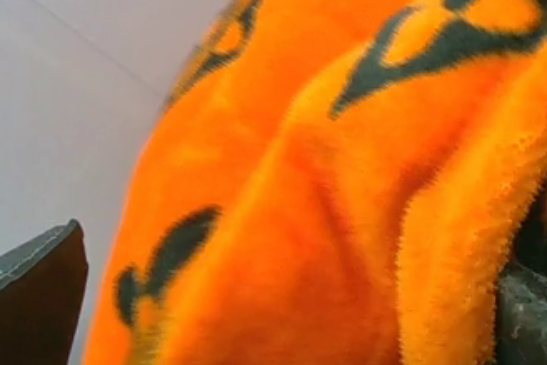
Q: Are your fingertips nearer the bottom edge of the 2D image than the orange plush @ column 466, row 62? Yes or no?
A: yes
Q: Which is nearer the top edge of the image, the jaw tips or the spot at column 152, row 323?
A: the jaw tips
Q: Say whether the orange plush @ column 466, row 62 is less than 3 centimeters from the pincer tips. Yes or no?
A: no
